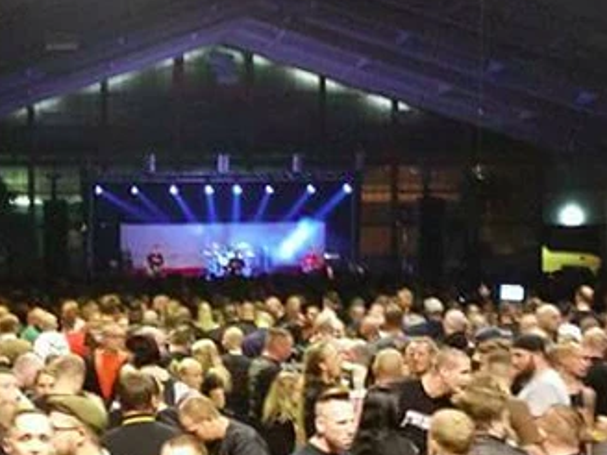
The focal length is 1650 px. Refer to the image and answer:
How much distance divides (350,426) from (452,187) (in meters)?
30.8

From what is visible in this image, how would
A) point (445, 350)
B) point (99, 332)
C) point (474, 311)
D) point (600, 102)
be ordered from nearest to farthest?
1. point (445, 350)
2. point (99, 332)
3. point (474, 311)
4. point (600, 102)

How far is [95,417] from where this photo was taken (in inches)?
314

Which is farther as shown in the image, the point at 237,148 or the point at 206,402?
the point at 237,148

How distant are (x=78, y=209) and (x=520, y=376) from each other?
25005 mm

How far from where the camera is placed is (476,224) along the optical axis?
3777 cm

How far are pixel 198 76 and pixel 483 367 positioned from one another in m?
27.0

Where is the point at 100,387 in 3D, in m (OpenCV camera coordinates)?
(-1.50, 1.19, 12.13)

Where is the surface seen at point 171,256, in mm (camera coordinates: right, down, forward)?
(-2810, 606, 35011)

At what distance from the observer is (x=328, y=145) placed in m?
37.0

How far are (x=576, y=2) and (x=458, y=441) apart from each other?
19.2 metres

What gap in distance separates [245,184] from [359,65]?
355 centimetres

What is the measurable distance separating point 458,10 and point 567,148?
10.3 meters

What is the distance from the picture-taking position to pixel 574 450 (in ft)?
22.4

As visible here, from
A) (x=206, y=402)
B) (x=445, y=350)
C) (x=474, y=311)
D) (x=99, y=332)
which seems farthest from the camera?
(x=474, y=311)

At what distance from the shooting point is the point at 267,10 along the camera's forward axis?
32.1 meters

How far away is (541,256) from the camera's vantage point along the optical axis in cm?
3806

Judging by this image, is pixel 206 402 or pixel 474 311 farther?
pixel 474 311

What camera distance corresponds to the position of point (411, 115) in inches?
1486

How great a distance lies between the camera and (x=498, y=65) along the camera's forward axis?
31414 mm

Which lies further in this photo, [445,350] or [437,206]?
[437,206]

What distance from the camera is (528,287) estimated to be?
30957mm

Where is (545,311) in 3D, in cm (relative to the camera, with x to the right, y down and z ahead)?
(212, 75, 1489)
